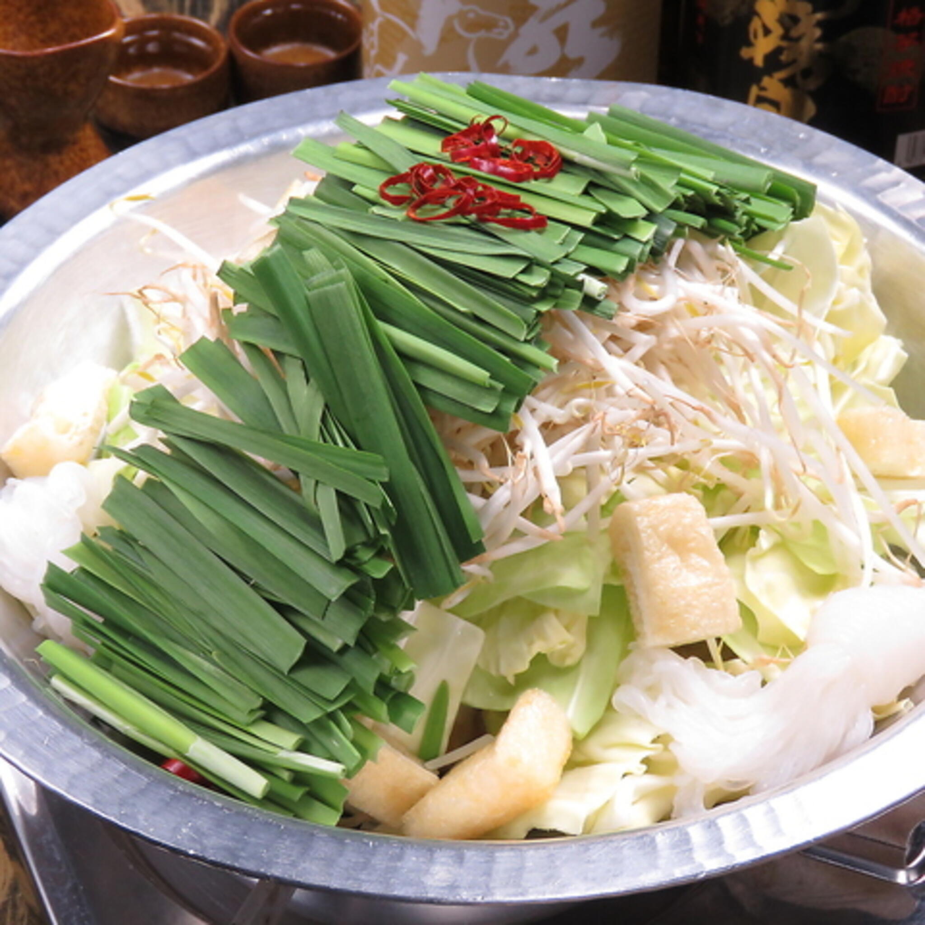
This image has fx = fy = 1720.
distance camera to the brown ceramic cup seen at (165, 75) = 68.4 centimeters.
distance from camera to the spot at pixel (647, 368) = 42.8 centimeters.
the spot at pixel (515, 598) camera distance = 42.2 centimeters.
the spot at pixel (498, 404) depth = 38.4 centimeters.
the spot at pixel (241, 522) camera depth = 38.1 centimeters.
